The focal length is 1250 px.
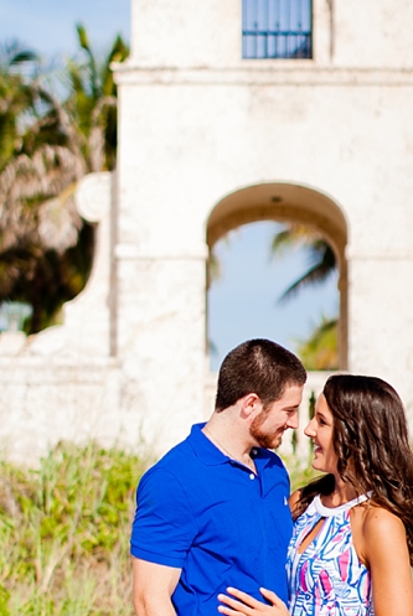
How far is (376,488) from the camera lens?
340 centimetres

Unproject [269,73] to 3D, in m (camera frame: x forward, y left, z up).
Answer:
(15.27, -0.77, 2.81)

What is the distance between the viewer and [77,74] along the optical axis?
3254 centimetres

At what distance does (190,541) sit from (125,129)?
40.9ft

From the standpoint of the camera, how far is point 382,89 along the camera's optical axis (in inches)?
599

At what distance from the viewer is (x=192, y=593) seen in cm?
332

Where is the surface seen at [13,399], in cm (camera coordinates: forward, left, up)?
(1421, 218, -104)

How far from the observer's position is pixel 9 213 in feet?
103

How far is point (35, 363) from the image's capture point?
47.3 feet

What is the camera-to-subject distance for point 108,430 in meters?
14.0

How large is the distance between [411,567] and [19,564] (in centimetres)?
585

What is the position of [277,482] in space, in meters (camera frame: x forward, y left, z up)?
(3.56, -0.20, -0.50)

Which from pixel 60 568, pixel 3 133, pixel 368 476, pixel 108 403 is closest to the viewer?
pixel 368 476

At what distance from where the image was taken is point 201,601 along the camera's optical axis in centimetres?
330

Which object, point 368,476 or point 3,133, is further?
point 3,133

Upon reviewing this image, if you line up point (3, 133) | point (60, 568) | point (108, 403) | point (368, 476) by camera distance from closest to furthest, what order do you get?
1. point (368, 476)
2. point (60, 568)
3. point (108, 403)
4. point (3, 133)

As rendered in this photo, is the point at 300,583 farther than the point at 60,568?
No

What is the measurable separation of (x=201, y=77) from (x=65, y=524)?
7.38m

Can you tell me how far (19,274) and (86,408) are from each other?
2108 centimetres

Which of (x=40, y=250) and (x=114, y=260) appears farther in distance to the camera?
(x=40, y=250)

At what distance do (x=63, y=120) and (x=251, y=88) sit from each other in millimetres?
18073

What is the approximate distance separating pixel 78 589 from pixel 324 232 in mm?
9756

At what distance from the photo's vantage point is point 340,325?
1674cm
